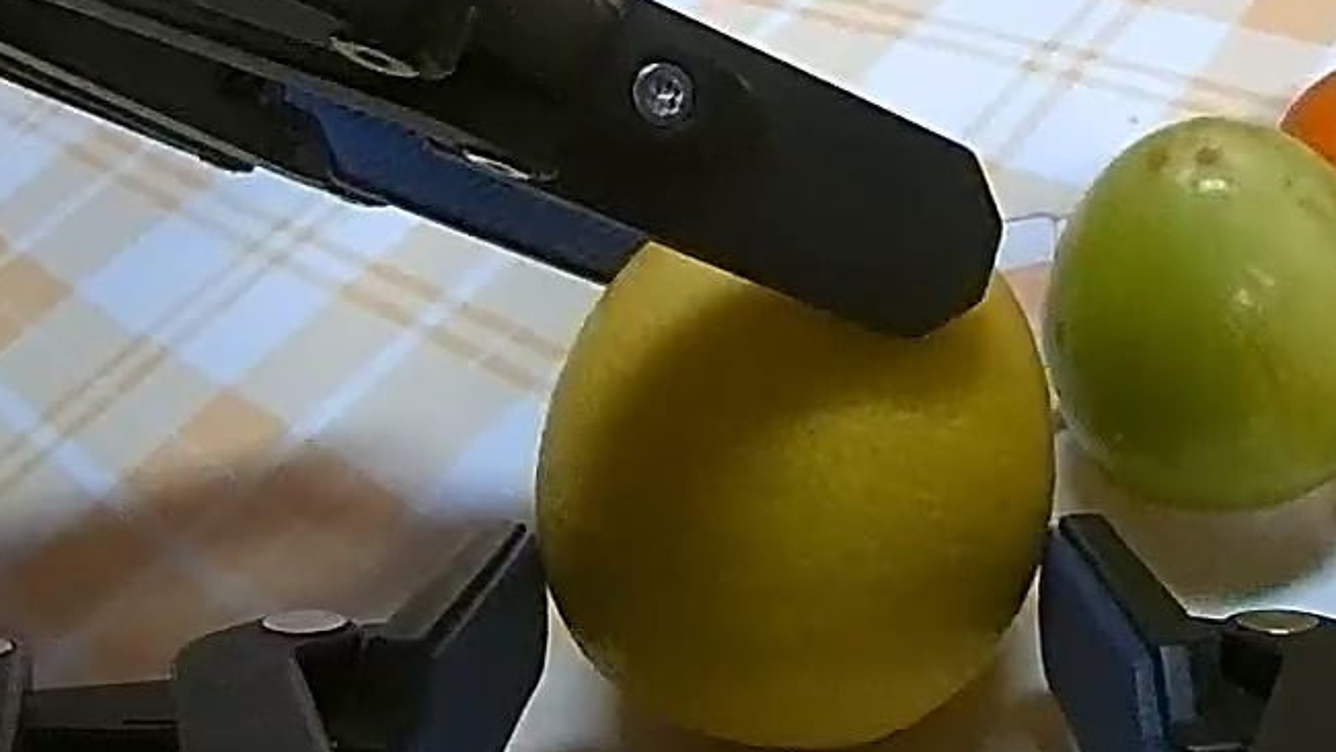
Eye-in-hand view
**Question:** Which side of the green fruit near (1223, 292), right or left in the camera view, faces away from the big yellow fruit near (788, 514)?
**Answer:** right

**Question:** Viewed upside down, would the green fruit near (1223, 292) look higher in the photo than the big yellow fruit near (788, 514)?
**Answer:** no

**Question:** If pixels are streamed from the bottom row upward, does the green fruit near (1223, 292) arrive after the big yellow fruit near (788, 514)?
**Answer:** yes

**Question:** If you edit the photo so the big yellow fruit near (788, 514) and the green fruit near (1223, 292) trade places, would the big yellow fruit near (788, 514) then be on the left or right of the green fruit near (1223, 292)?
**Answer:** right

